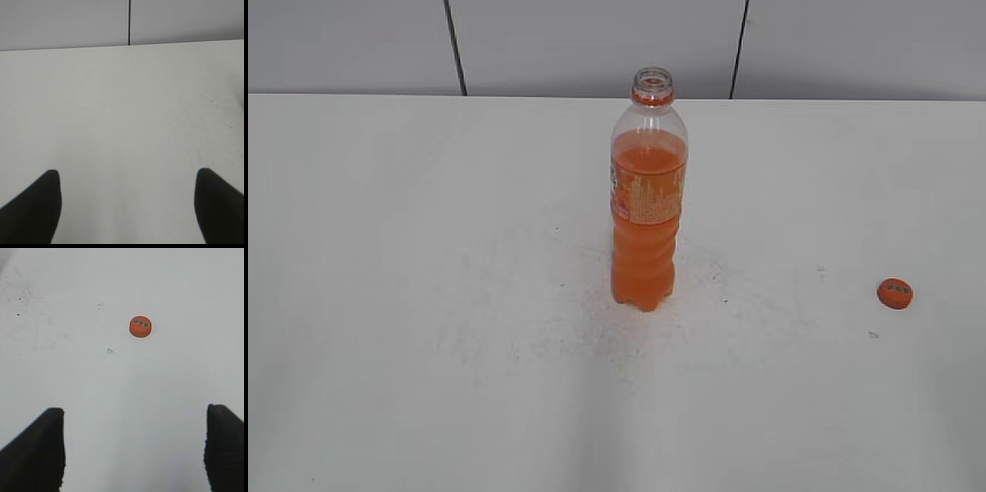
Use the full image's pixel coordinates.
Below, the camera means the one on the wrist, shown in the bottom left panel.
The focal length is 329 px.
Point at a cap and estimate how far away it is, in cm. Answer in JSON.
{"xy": [140, 326], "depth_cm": 42.3}
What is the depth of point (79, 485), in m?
0.315
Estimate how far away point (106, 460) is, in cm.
33.2
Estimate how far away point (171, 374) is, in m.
0.400
